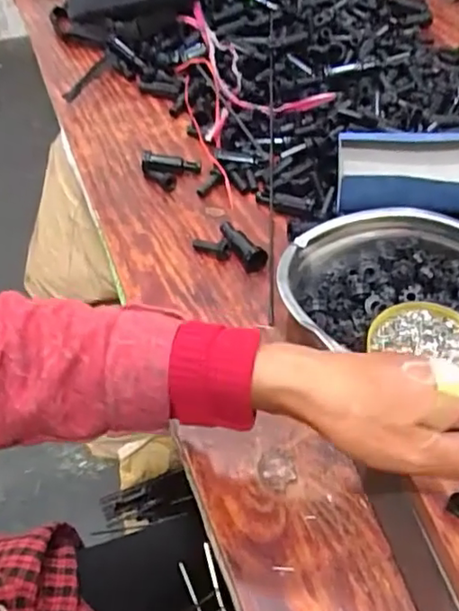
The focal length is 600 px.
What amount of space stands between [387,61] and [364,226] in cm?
36.8

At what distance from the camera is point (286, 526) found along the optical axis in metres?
0.40

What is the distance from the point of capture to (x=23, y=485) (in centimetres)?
125.7

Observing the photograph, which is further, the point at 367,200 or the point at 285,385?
the point at 367,200

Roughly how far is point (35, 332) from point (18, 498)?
1.05 m

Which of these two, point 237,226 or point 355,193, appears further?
point 237,226

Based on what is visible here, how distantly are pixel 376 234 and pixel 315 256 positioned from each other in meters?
0.06

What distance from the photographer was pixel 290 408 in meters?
0.32

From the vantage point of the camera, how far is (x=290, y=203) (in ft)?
2.06

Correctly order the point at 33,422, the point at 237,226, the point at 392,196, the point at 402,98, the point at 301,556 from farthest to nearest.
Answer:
the point at 402,98 → the point at 237,226 → the point at 392,196 → the point at 301,556 → the point at 33,422

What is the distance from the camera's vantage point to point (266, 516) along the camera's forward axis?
40.8 cm

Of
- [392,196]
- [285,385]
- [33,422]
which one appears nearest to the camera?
[285,385]

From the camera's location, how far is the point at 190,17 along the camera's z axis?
0.86 meters

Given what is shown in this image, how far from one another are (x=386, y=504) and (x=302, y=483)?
0.06 meters

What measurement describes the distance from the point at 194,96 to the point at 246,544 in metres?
0.61

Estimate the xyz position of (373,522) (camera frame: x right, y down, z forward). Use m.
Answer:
(0.098, 0.148, 0.404)

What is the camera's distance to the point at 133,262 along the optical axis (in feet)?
1.95

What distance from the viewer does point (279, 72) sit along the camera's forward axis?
76.6cm

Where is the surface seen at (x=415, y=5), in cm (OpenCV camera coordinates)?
(31.8, -51.1, 101.9)

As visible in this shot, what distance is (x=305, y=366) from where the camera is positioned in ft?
1.05

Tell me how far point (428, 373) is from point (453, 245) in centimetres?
23.5

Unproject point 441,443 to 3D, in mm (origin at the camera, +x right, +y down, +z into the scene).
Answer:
(113, 74, 317)

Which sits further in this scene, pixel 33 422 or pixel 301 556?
pixel 301 556
